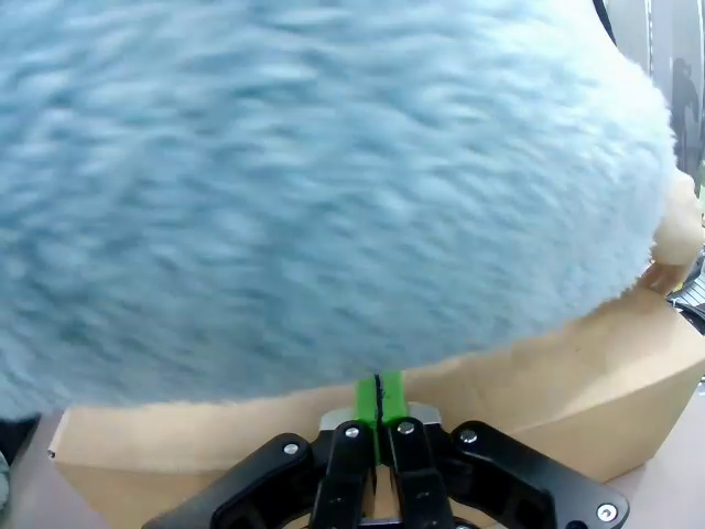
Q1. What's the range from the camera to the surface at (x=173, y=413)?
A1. 15.9 cm

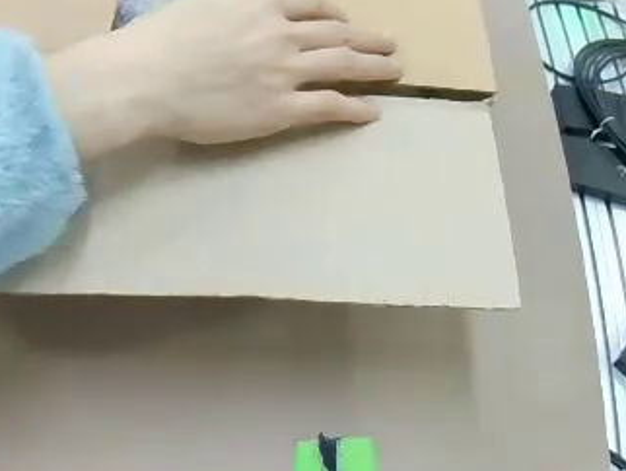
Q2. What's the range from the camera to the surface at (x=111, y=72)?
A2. 31.3 cm

